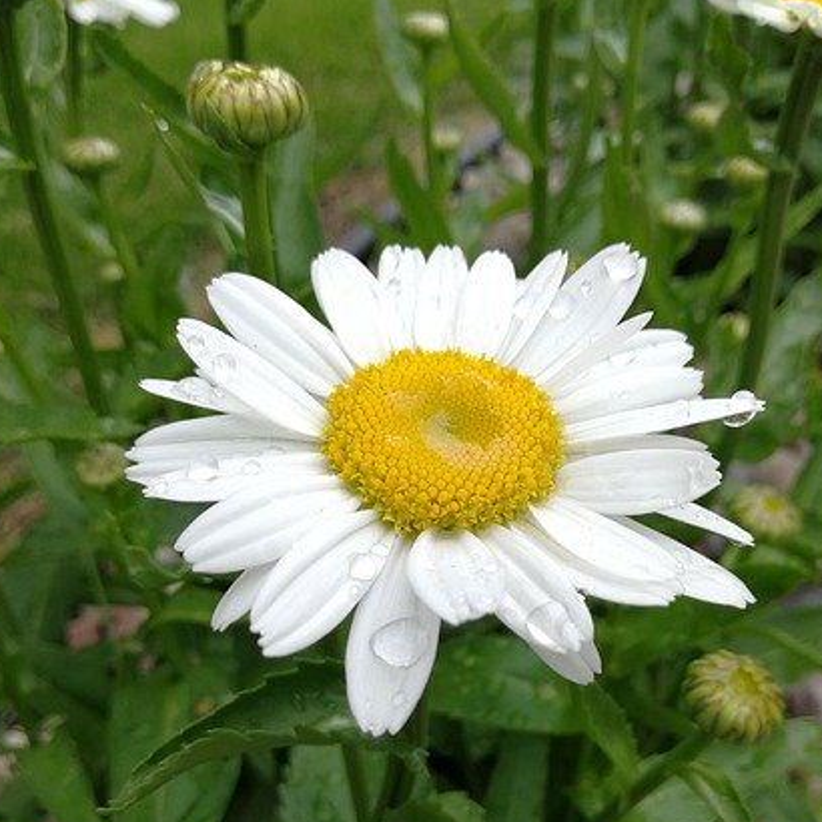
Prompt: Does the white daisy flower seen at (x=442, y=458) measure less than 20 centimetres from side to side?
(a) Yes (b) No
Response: (a)

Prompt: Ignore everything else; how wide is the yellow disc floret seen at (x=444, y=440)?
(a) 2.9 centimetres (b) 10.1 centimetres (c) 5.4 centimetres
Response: (a)

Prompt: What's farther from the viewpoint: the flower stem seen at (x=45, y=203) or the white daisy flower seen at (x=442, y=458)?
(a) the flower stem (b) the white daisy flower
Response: (a)

